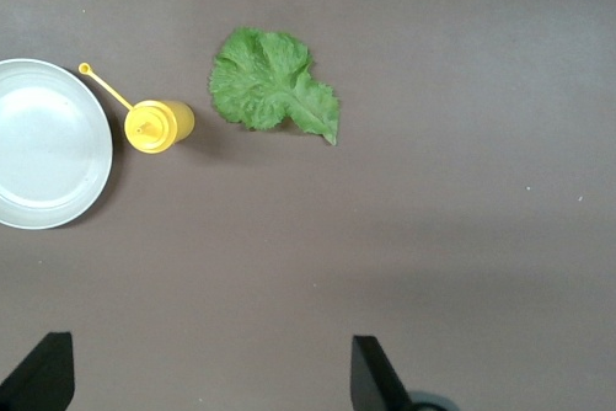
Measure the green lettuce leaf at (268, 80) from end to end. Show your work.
Actual size: about 14.3 cm
Endpoints: (212, 70), (333, 93)
Size in pixels = sqrt((333 - 212)^2 + (93 - 70)^2) = 123 px
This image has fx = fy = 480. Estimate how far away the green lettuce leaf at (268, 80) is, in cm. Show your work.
Depth = focal length * actual size / size in pixels = 480 * 14.3 / 123 = 55.8 cm
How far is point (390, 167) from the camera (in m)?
0.569
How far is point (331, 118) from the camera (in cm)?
55.7
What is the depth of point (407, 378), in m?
0.605
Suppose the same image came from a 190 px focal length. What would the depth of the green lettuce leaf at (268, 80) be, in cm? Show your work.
Depth = focal length * actual size / size in pixels = 190 * 14.3 / 123 = 22.1 cm
